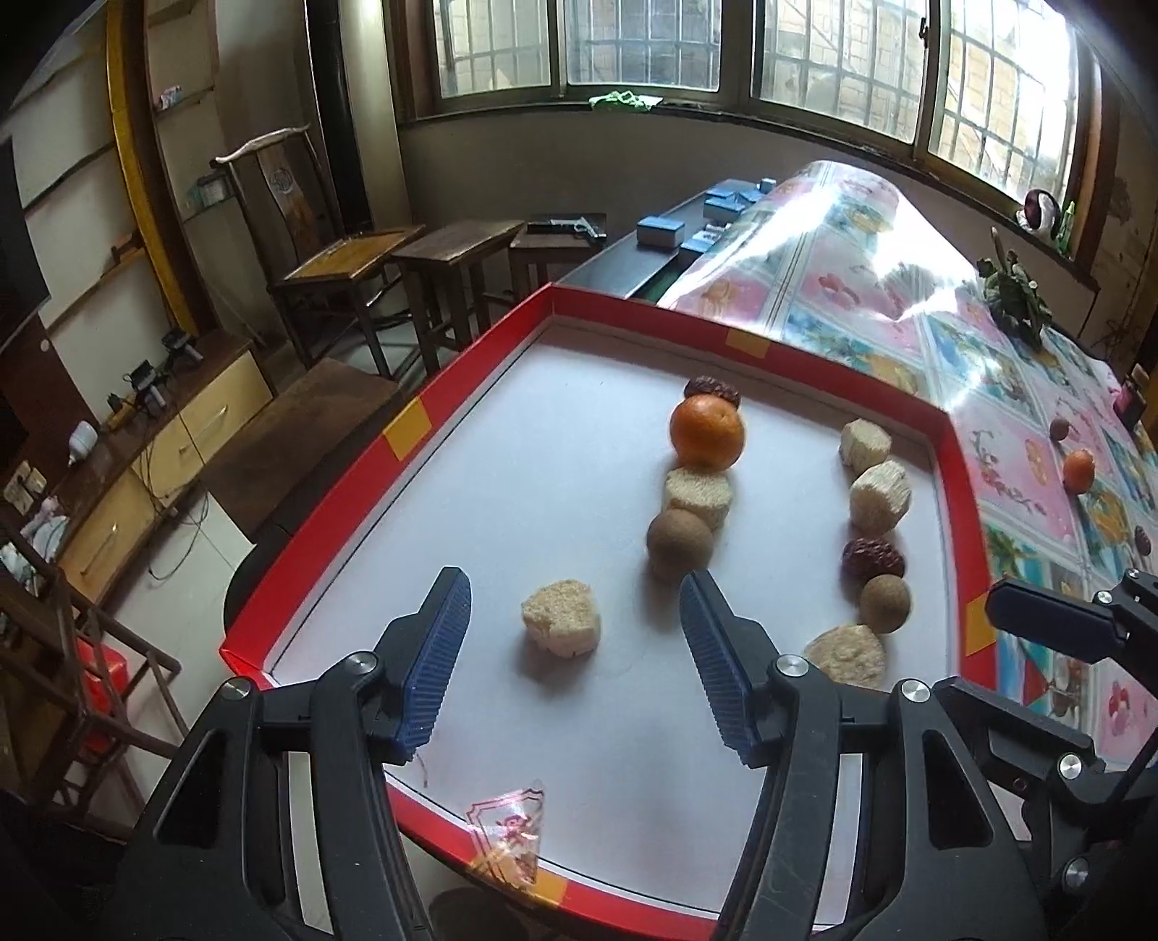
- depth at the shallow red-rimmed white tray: 19.7 cm.
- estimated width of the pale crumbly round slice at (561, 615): 2.3 cm.
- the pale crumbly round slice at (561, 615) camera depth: 13.4 cm.
